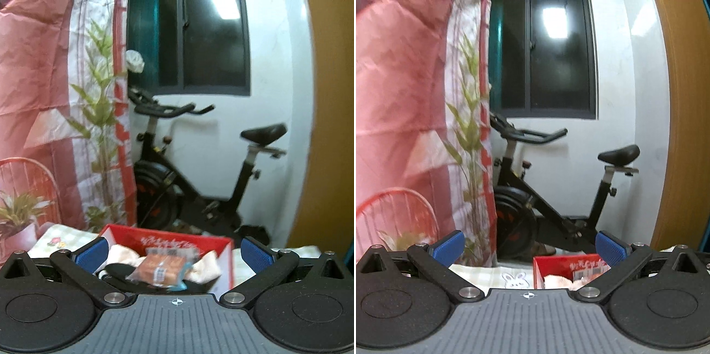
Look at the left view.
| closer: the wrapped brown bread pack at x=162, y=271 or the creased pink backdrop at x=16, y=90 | wrapped brown bread pack |
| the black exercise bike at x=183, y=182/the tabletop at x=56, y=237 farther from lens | black exercise bike |
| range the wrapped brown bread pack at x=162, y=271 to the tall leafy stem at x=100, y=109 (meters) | 0.78 |
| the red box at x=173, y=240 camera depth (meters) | 0.46 |
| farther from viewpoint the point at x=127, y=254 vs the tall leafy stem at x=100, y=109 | tall leafy stem at x=100, y=109 |
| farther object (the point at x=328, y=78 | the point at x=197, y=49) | point at x=197, y=49 |
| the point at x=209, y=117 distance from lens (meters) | 1.30 |
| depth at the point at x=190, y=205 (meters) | 1.24 |
